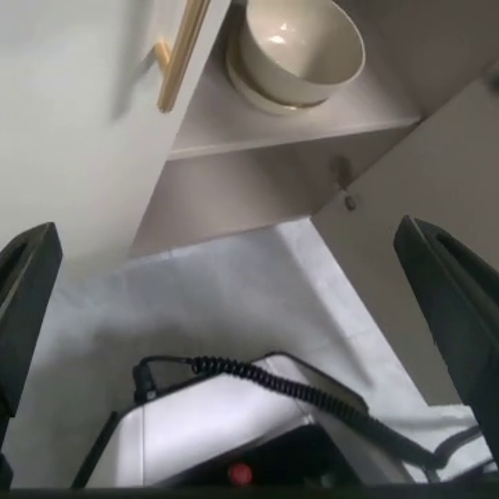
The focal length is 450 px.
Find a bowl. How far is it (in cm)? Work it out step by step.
Position in the image: (300, 50)
Opposite edges: (234, 54), (365, 54)
Apparent size = 365 - 234 = 131 px
True size ≈ 15.5 cm
Depth = focal length × true size / apparent size = 450 × 15.5 / 131 = 53.2 cm
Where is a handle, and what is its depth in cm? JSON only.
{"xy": [180, 56], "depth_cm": 28.5}
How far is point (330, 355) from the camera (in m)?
0.937
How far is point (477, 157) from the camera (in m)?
0.587
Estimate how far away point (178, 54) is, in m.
0.285
